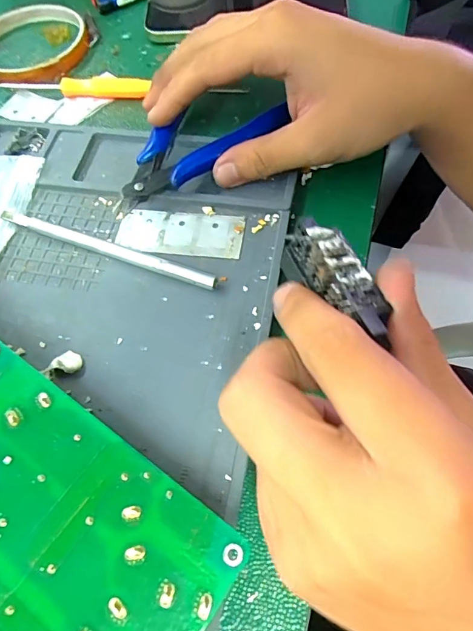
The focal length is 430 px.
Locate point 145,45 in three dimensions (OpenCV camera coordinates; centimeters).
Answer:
(-6.8, -20.0, 31.7)

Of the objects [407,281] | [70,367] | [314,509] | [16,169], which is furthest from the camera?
[16,169]

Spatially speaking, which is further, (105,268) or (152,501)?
(105,268)

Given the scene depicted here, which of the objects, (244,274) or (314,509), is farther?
(244,274)

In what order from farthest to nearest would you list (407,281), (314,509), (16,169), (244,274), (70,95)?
1. (70,95)
2. (16,169)
3. (244,274)
4. (407,281)
5. (314,509)

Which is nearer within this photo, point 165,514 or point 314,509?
point 314,509

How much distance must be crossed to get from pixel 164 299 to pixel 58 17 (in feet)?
0.909

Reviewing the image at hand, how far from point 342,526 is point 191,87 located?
0.693 feet

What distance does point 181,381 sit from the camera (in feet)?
0.636

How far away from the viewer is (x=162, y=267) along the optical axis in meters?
0.217

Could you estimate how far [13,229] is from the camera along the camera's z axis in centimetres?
23.9

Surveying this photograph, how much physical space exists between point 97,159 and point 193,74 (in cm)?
8.4

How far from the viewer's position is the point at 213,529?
139 mm

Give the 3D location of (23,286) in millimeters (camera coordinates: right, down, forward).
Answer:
(-112, -15, 224)

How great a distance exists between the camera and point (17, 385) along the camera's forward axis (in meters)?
0.159

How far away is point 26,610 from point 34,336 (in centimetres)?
11.9

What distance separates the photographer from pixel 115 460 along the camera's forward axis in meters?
0.148

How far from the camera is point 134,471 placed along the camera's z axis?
146mm

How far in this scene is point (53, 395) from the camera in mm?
158

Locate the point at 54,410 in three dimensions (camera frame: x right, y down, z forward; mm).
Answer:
(-67, 35, 155)

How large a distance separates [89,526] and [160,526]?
2.3cm

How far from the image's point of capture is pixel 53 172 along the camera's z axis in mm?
256

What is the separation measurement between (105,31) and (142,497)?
340mm
